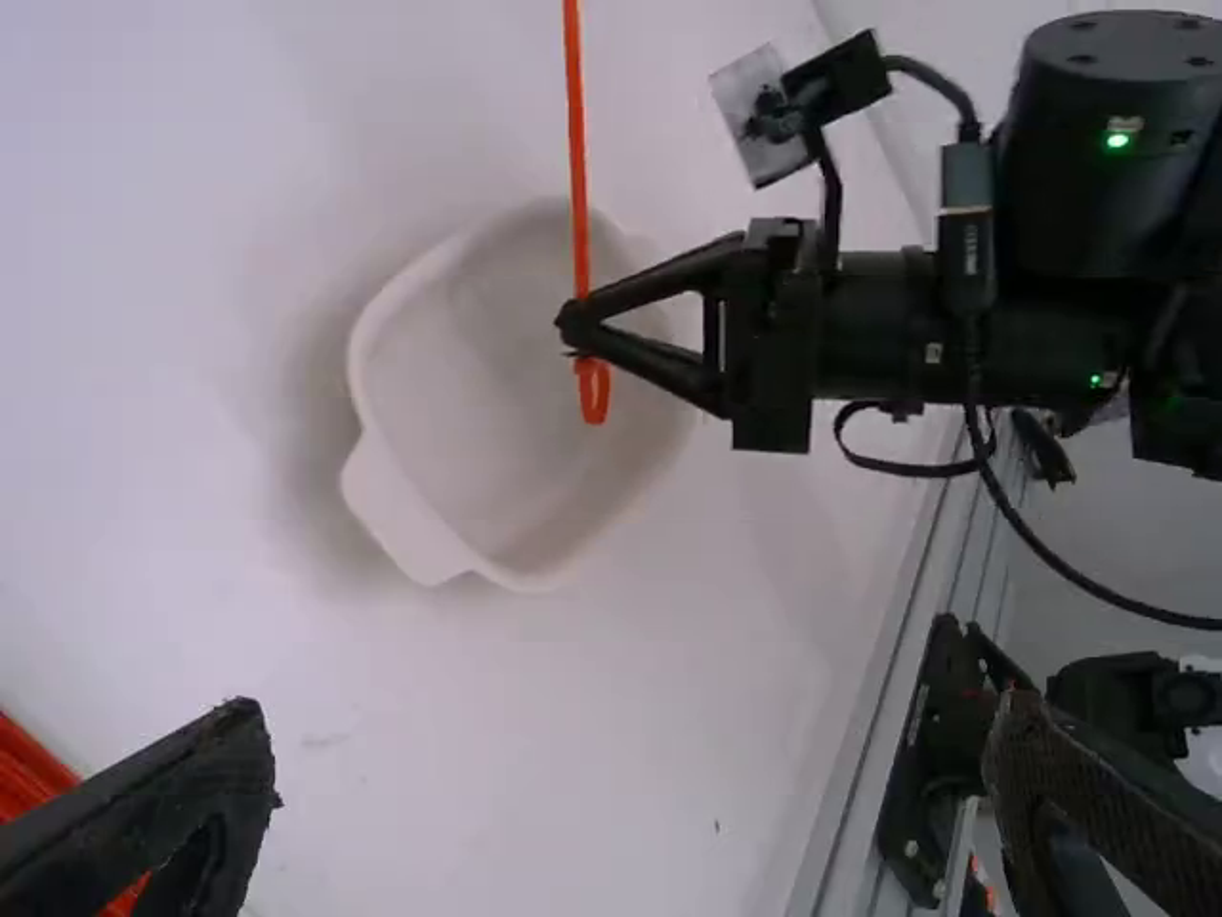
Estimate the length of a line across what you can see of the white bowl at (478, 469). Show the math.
Physical span ≈ 14.2 cm
Opposite edges: (406, 270), (582, 558)
Span in pixels = sqrt((582 - 406)^2 + (558 - 270)^2) = 338 px
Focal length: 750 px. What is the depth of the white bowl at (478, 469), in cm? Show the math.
Distance from the camera = focal length * physical span / span in pixels = 750 * 14.2 / 338 = 31.5 cm
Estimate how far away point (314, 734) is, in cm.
27.2
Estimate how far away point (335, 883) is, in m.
0.266
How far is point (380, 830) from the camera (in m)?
0.281
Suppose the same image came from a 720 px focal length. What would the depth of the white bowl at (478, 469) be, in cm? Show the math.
Distance from the camera = focal length * physical span / span in pixels = 720 * 14.2 / 338 = 30.2 cm
